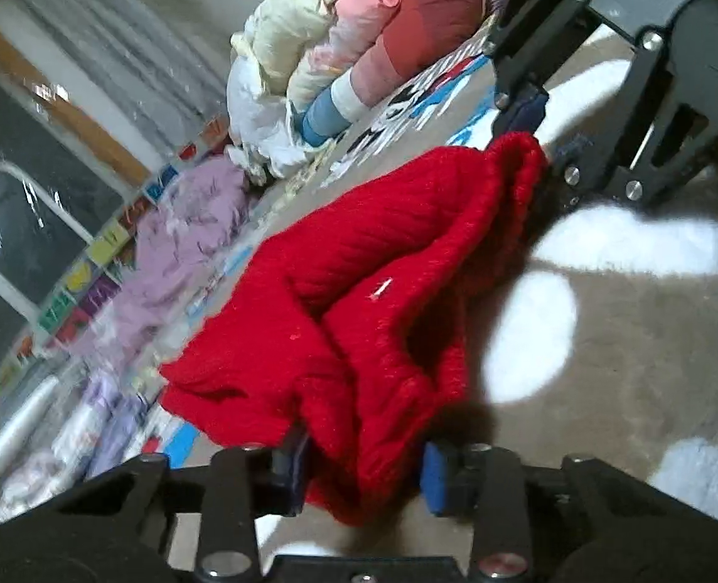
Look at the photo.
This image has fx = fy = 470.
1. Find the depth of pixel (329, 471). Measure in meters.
0.126 meters
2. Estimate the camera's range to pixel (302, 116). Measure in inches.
43.4 inches
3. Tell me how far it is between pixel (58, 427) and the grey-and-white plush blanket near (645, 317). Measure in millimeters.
611 millimeters
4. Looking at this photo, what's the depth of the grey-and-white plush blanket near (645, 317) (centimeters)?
11.8 centimeters
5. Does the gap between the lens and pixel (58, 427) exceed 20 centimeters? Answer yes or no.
yes
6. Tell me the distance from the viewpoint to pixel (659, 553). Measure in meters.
0.050 meters
